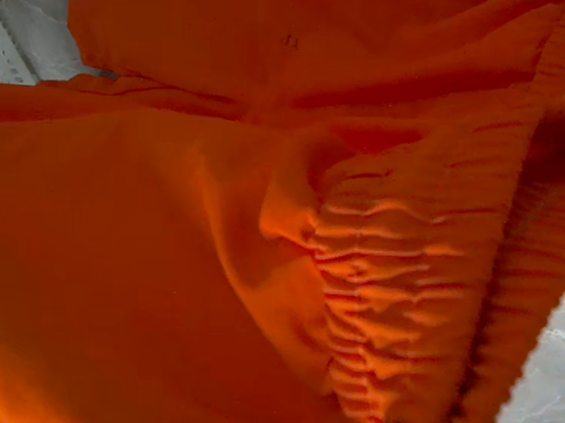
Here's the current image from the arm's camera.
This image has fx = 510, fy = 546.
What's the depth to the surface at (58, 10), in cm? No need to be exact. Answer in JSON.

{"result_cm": 55}

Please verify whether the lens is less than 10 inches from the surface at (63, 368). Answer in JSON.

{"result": true}

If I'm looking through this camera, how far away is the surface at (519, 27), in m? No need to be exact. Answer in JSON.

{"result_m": 0.19}

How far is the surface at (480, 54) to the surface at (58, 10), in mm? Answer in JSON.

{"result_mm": 465}

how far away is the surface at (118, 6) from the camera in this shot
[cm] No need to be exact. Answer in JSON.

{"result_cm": 45}

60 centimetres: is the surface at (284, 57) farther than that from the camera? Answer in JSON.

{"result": false}

